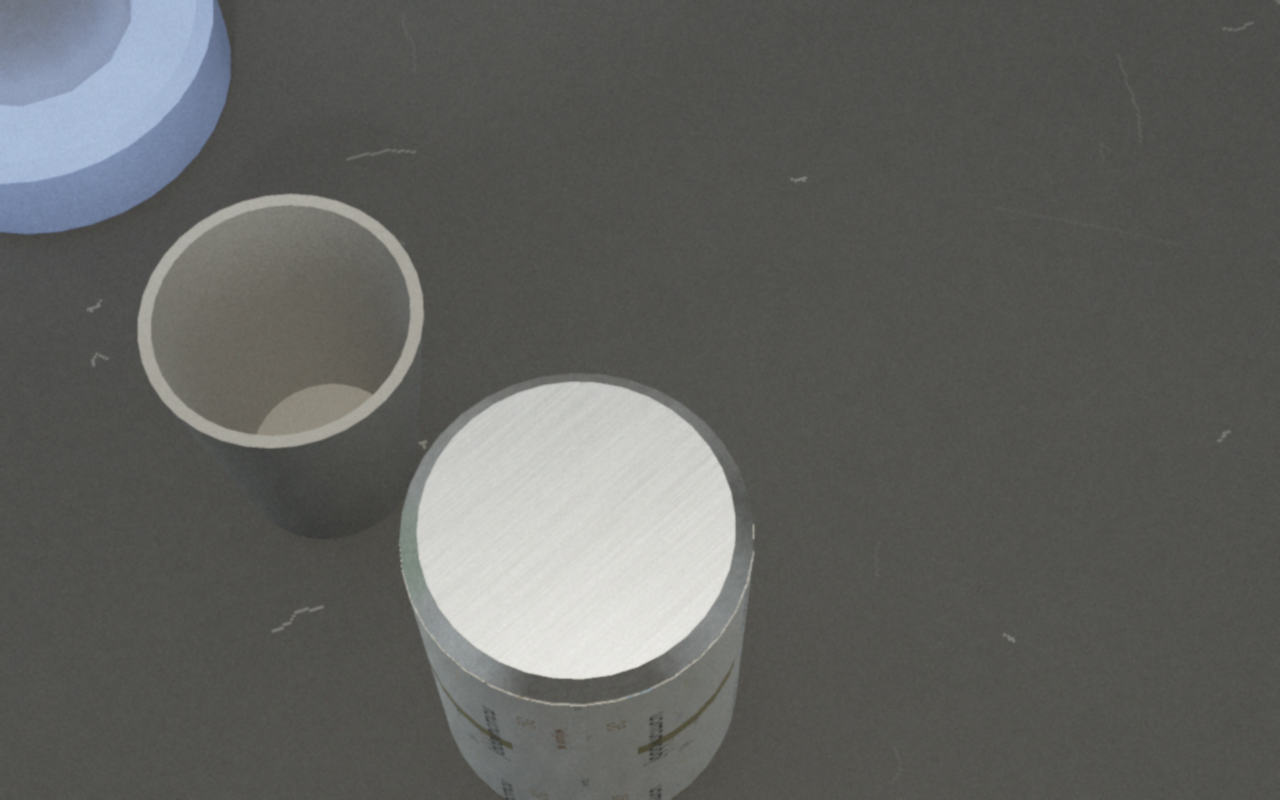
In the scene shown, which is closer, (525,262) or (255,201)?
(255,201)

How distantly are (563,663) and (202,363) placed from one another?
0.149m

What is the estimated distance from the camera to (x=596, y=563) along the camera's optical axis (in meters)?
0.428

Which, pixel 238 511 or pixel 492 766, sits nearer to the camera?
pixel 492 766

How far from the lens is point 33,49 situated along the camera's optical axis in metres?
0.546

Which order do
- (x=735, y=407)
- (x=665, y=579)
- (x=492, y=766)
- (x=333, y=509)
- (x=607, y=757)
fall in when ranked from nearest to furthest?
(x=665, y=579) → (x=607, y=757) → (x=492, y=766) → (x=333, y=509) → (x=735, y=407)

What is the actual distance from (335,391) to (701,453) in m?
0.157

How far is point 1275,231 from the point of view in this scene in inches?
23.10

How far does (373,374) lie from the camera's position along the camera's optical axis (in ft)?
1.812

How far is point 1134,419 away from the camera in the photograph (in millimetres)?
562

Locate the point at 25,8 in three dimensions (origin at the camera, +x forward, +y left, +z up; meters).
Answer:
(0.531, 0.157, 0.100)

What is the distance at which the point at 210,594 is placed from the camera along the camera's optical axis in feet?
1.780

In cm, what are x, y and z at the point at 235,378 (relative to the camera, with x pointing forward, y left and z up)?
(53.7, 10.4, 0.6)

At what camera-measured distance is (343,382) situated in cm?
56.2

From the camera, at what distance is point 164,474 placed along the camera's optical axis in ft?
1.827

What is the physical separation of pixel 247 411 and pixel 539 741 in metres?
0.147

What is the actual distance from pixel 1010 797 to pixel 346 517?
0.181m

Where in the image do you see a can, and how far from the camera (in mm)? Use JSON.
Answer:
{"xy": [581, 587], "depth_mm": 426}
